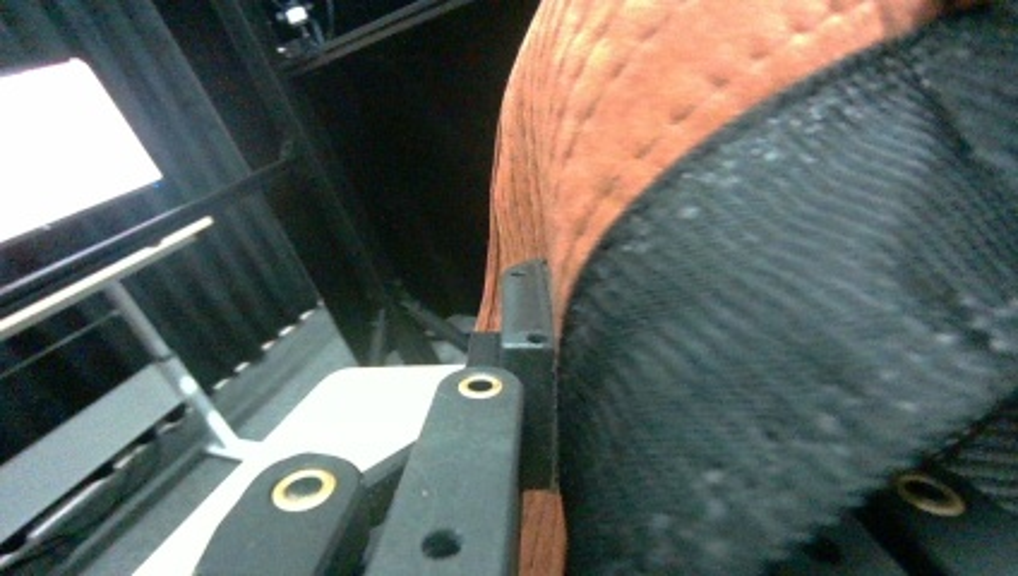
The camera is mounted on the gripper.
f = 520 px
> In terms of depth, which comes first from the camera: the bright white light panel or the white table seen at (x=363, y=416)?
The white table.
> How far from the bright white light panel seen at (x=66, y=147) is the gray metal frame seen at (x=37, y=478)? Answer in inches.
About 33.7 inches apart.
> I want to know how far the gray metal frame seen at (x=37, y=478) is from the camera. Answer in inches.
It's about 53.1 inches away.
